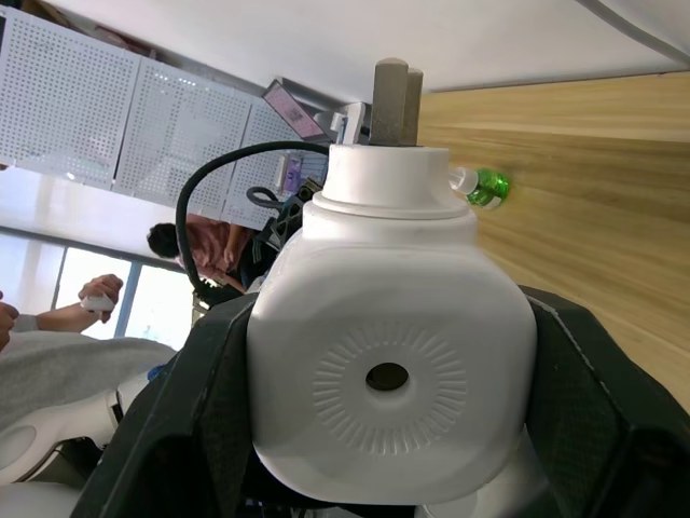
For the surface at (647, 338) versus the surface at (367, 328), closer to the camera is the surface at (367, 328).
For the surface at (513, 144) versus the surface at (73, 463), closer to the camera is the surface at (73, 463).
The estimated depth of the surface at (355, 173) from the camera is 3 inches.
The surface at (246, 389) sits 3 inches from the camera.
